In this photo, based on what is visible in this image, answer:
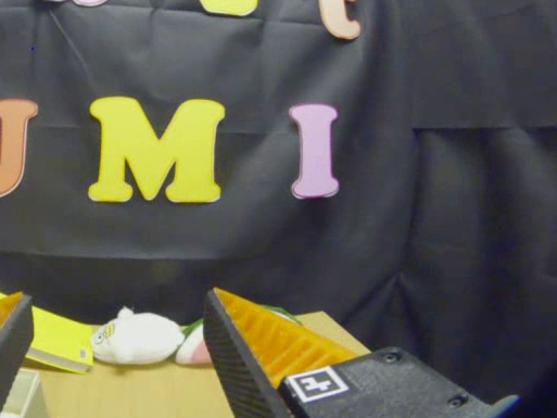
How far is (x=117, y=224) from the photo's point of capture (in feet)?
2.62

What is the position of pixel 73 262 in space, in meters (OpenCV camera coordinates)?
(-0.494, 0.170, 0.761)

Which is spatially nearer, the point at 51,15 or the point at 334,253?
the point at 51,15

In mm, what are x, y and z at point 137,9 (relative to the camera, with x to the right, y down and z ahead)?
(-321, -597, 716)

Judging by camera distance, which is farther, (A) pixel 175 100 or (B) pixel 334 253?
(B) pixel 334 253

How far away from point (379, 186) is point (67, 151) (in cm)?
93.3

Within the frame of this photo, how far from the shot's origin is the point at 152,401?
52.6 centimetres

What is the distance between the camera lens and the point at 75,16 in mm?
642

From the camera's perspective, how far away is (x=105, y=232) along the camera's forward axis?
0.79 m

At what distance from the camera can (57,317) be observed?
0.61m

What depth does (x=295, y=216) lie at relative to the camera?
3.317 feet

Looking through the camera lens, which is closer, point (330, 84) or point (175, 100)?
point (175, 100)

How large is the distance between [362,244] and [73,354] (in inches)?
35.27

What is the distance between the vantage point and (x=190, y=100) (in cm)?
82.4

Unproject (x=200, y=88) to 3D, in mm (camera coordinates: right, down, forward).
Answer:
(-187, -351, 830)

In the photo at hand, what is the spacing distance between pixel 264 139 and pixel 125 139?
0.37m

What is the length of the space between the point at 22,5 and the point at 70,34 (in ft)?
0.59

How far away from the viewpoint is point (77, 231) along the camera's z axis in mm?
755

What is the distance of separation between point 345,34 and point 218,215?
2.509 ft

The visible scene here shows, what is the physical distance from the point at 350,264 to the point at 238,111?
2.158 ft

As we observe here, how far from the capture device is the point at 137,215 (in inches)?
32.17
